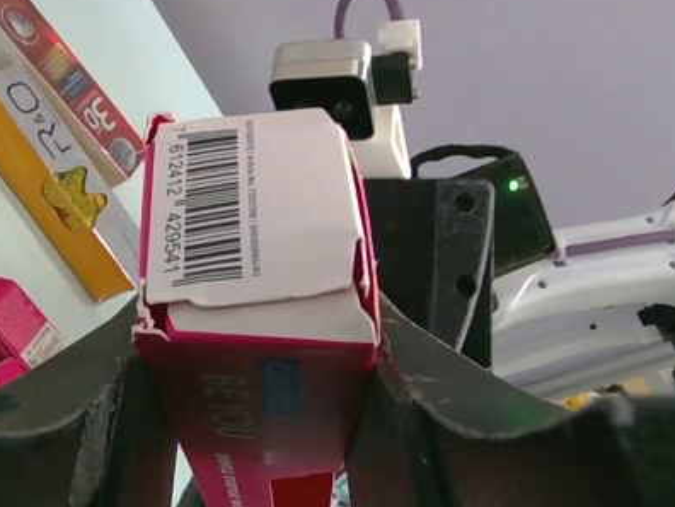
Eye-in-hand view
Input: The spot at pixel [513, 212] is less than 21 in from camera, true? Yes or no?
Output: yes
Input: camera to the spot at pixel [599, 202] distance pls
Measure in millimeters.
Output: 883 mm
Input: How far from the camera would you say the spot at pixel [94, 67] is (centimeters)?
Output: 61.8 cm
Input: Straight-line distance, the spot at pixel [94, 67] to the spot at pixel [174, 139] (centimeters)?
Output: 58.6 cm
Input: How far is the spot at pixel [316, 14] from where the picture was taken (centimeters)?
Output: 82.8 cm
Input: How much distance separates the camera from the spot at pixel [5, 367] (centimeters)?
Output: 37.1 cm
